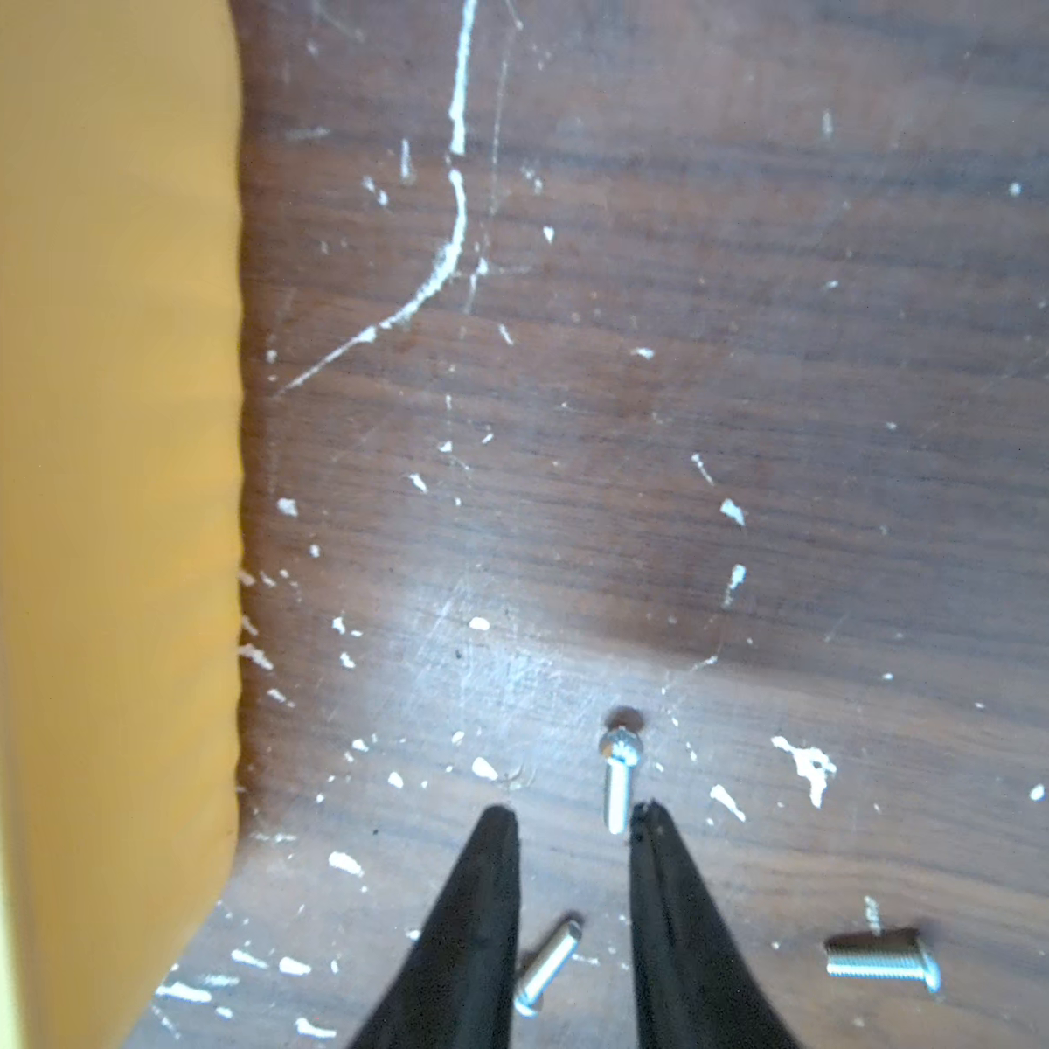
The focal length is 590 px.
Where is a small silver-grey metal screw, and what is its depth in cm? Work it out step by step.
Position in the image: (619, 748)
Edge pixels: (621, 725), (621, 834)
Size in the image = 834 - 725 = 109 px
True size ≈ 2.6 cm
Depth = focal length · true size / size in the image = 590 · 2.6 / 109 = 14.1 cm
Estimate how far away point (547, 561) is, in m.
0.128
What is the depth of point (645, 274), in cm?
11.3
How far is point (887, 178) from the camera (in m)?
0.106
